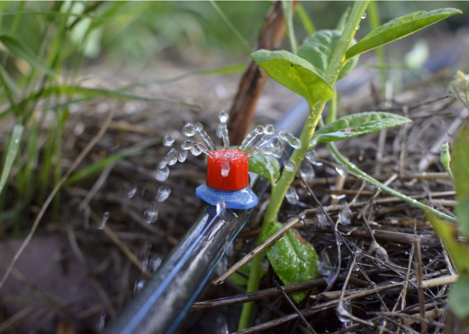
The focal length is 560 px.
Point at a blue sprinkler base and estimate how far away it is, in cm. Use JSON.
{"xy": [228, 197], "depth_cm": 18.5}
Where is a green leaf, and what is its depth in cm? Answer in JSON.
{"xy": [398, 30], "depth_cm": 17.2}
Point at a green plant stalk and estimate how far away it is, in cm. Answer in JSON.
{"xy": [382, 185], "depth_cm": 20.3}
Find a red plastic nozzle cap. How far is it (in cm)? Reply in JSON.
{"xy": [222, 169], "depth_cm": 18.0}
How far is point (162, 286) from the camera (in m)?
0.162
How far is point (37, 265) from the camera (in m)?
0.295
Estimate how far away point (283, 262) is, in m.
0.194
